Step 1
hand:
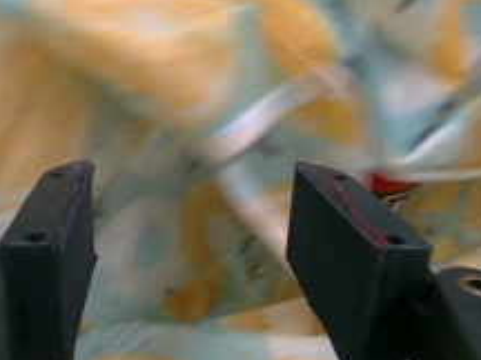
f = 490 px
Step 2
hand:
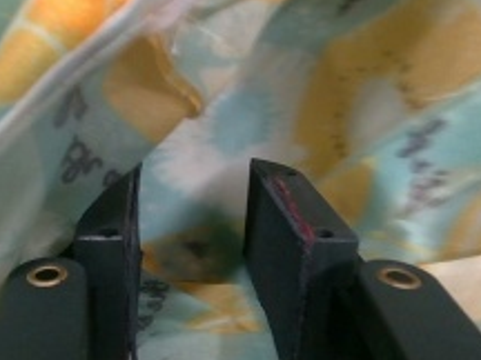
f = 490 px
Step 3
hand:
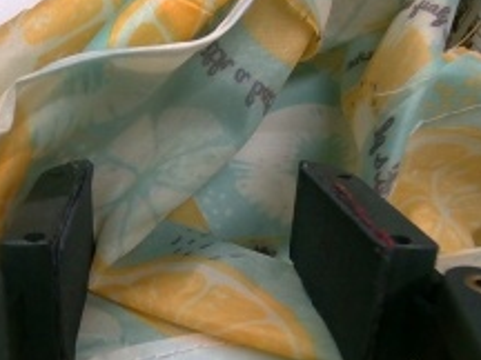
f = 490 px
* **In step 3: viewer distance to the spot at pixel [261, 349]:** 86mm.
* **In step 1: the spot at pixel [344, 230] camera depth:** 83mm.
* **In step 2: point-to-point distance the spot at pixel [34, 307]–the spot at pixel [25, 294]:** 3mm.
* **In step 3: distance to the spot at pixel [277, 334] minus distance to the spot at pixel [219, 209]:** -44mm.
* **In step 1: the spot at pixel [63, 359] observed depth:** 72mm.
